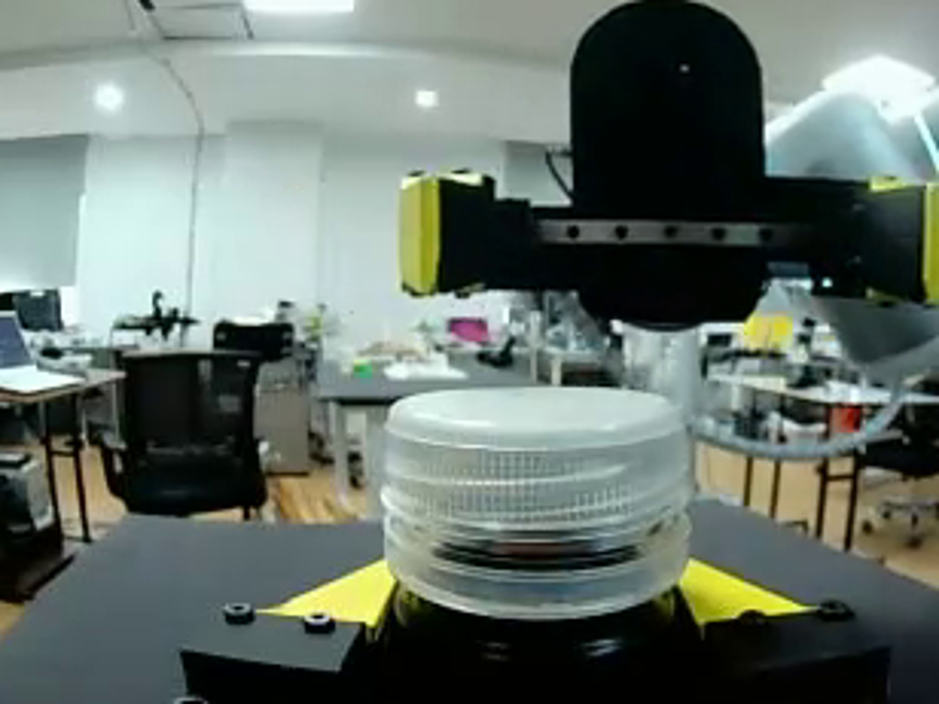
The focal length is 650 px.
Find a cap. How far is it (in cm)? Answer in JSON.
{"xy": [538, 501], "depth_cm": 7.6}
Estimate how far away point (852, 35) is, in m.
2.837
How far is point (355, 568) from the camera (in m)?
0.504
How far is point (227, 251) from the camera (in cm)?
377.9
